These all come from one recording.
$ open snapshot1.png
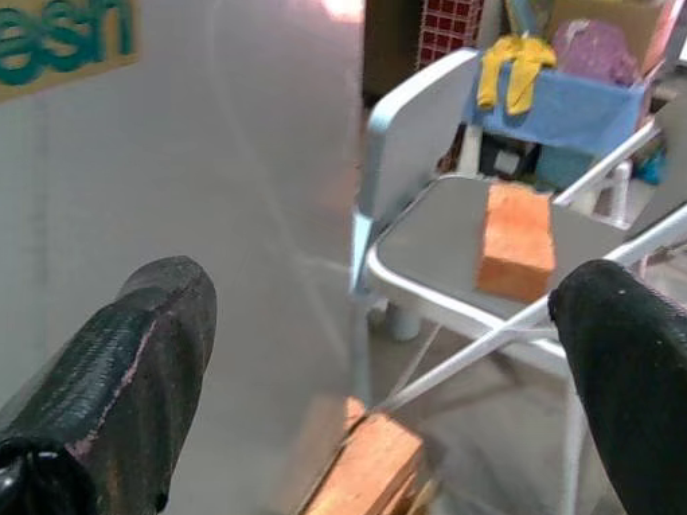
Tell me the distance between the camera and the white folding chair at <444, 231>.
85.7 cm

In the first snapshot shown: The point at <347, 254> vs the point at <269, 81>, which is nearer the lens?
the point at <269, 81>

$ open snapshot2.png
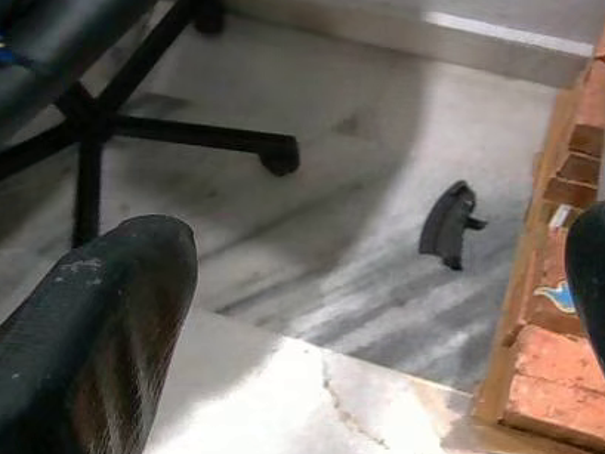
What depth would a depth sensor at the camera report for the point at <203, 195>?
90.6 cm

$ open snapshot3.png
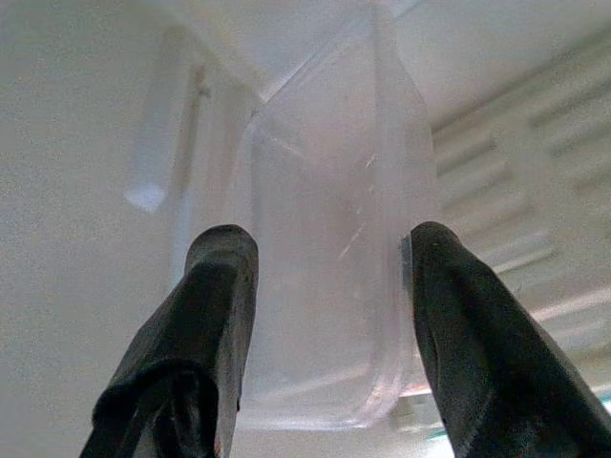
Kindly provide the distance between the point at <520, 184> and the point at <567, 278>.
7.7 cm

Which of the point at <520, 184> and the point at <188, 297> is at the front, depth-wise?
the point at <188, 297>

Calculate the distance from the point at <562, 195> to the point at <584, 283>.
6.5 cm

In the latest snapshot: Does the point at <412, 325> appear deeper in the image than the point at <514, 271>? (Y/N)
N

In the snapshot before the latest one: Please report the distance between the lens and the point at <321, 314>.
81.3 cm

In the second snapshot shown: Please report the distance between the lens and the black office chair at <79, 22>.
48.6 cm

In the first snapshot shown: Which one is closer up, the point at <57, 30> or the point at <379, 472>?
the point at <57, 30>

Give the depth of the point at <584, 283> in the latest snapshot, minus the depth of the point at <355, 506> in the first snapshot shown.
-47.5 cm

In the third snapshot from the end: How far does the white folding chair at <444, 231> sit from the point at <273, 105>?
52.1 cm

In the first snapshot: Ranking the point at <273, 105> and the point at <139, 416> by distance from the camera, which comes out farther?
the point at <273, 105>

